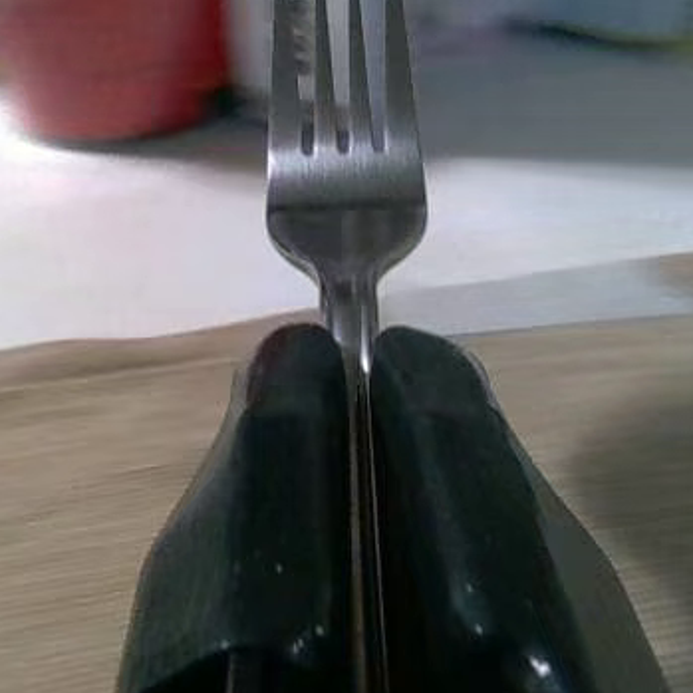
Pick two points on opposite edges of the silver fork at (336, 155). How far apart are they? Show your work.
Actual size ≈ 2.5 cm
Opposite edges: (268, 161), (418, 148)
Size in the image = sqrt((418 - 268)^2 + (161 - 148)^2) = 151 px
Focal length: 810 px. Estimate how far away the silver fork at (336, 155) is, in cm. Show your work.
Distance from the camera = focal length * actual size / size in the image = 810 * 2.5 / 151 = 13.4 cm
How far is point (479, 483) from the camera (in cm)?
6.7
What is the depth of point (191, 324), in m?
0.19
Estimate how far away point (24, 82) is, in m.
0.27
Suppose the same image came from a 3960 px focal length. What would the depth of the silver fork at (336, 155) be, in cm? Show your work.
Distance from the camera = focal length * actual size / size in the image = 3960 * 2.5 / 151 = 65.6 cm
